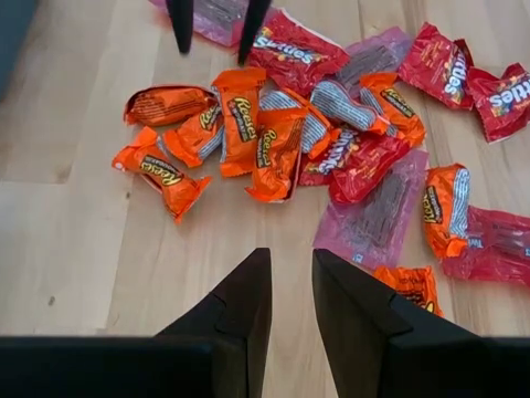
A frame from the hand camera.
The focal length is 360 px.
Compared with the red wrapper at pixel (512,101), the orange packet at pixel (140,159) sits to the left in the photo.
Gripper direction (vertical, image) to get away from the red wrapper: down.
